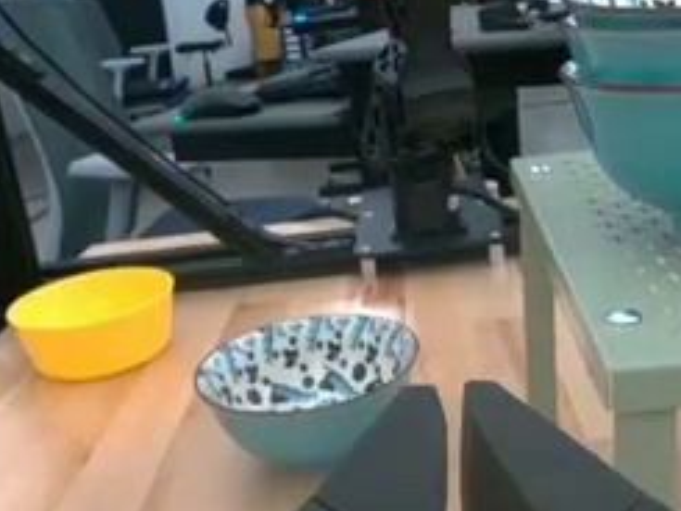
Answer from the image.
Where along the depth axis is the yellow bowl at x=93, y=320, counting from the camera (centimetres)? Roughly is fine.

61

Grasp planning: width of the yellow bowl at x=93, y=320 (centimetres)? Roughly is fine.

10

